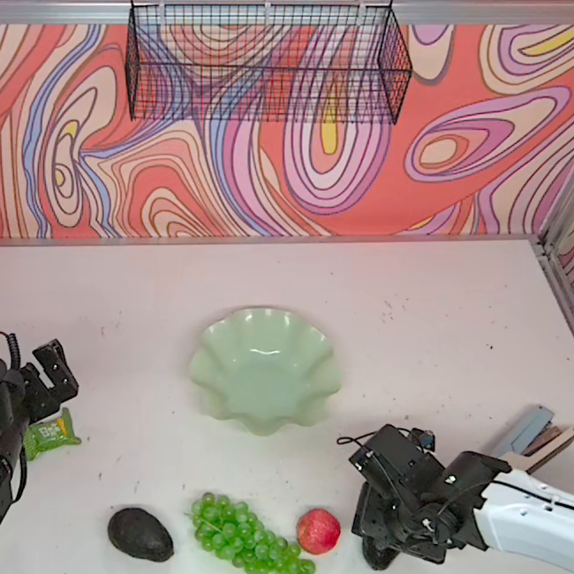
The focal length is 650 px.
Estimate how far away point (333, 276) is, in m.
1.20
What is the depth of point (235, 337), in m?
1.04
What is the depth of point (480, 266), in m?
1.22
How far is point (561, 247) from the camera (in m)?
1.28
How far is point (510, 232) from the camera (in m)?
1.29
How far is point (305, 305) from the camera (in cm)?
114.0
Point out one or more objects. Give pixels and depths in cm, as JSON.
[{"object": "green grape bunch", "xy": [227, 526], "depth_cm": 82.8}]
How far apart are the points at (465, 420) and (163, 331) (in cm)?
50.3
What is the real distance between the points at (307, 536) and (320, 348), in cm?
30.7
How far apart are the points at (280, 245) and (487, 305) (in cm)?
39.2
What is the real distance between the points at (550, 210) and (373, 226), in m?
0.34
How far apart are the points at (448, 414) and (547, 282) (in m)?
0.38
